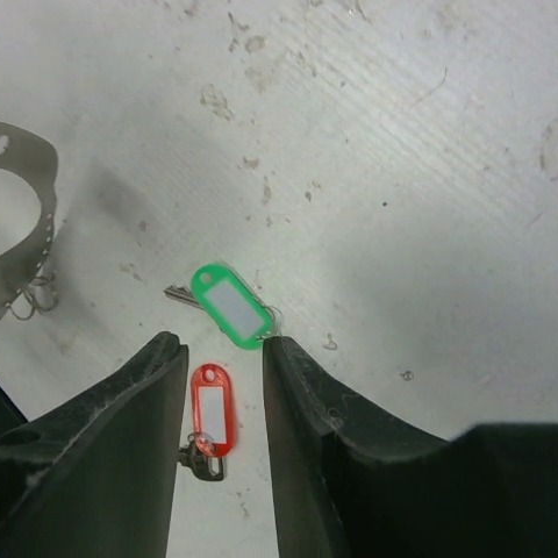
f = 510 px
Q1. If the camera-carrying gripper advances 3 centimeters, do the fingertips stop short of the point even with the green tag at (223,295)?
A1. yes

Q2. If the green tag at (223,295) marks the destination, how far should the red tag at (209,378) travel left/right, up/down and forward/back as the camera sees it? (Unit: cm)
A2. 0.8 right, 4.4 up, 1.4 back

